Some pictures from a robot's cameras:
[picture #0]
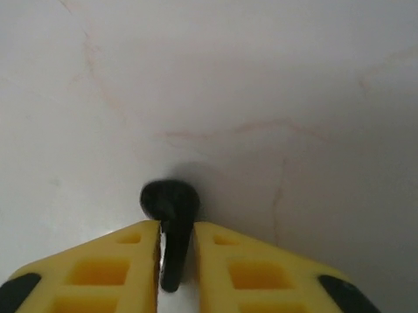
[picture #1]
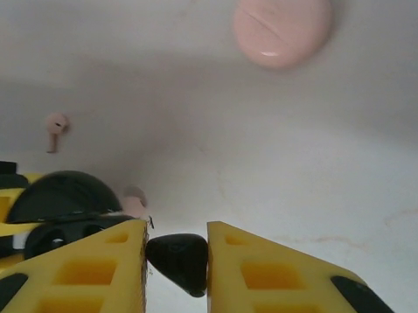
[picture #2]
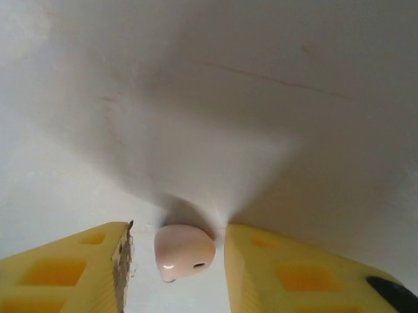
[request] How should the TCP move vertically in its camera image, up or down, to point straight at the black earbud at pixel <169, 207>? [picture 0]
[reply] Up
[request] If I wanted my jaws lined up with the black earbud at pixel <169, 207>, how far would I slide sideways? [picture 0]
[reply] 0.2 centimetres left
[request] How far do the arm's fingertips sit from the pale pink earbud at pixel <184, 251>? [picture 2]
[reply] About 0.5 centimetres
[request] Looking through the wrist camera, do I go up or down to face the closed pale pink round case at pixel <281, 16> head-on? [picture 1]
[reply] Up
